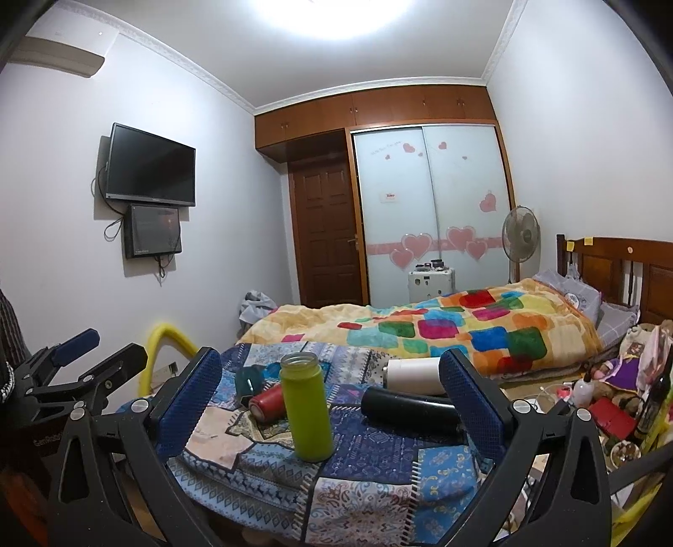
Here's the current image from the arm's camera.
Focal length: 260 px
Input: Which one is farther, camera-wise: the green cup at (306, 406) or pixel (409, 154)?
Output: Pixel (409, 154)
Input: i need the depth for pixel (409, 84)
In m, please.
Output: 1.98 m
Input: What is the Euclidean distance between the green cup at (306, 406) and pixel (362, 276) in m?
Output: 2.14 m
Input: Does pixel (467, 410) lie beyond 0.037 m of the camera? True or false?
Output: True
